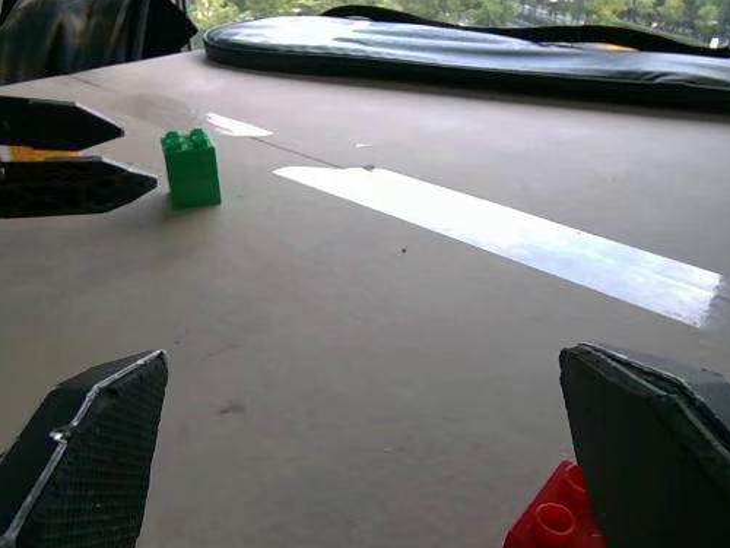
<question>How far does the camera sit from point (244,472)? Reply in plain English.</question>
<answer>The range from the camera to point (244,472) is 19.3 cm.</answer>
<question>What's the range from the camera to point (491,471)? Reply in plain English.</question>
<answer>Seen from the camera, point (491,471) lies at a depth of 19.8 cm.</answer>
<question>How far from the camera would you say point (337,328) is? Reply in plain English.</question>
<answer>The estimated depth of point (337,328) from the camera is 26.9 cm.</answer>
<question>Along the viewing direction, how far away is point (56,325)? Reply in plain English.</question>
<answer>Point (56,325) appears at a camera distance of 26.1 cm.</answer>
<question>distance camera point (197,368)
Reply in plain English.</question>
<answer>From where the picture was taken, point (197,368) is about 23.9 cm away.</answer>
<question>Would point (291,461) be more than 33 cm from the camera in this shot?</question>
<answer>No</answer>
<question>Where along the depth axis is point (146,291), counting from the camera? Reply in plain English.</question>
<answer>Looking through the camera, point (146,291) is about 28.9 cm away.</answer>
